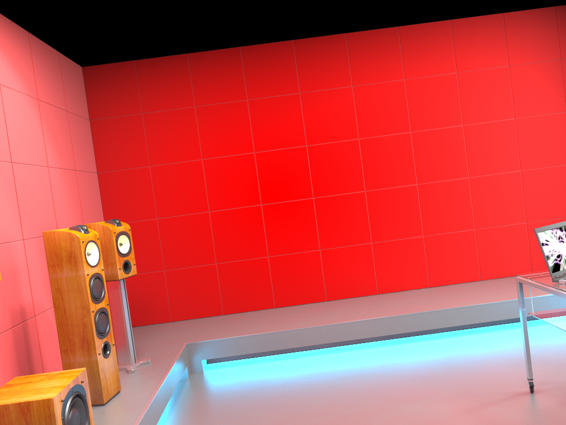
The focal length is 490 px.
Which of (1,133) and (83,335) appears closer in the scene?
(83,335)

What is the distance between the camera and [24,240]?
10.4 feet

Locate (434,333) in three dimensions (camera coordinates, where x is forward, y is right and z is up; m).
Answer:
(4.11, 1.27, -1.02)

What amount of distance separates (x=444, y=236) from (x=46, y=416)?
3.72 meters

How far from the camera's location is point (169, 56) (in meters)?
4.60

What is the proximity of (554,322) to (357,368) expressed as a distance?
4.76 ft

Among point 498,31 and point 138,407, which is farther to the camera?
point 498,31

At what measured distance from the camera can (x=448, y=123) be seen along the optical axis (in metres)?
4.66

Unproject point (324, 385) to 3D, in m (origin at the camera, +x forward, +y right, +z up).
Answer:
(3.33, 0.28, -1.18)

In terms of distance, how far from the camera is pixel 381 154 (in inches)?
184

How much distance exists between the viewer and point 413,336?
4.12m

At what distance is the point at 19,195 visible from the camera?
10.4ft

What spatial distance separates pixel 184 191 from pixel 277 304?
139 cm

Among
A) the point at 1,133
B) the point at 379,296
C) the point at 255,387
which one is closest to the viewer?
the point at 1,133

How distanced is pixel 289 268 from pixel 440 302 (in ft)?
4.60

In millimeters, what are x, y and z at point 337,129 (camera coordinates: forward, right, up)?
(4648, 516, 784)

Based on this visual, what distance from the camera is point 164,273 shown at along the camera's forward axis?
468 cm

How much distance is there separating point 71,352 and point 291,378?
151 centimetres

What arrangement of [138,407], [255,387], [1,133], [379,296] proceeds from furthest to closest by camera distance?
[379,296] → [255,387] → [1,133] → [138,407]

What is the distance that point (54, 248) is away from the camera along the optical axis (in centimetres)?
282

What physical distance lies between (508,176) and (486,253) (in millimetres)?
766

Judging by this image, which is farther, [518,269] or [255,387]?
[518,269]

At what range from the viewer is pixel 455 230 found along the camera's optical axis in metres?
4.70
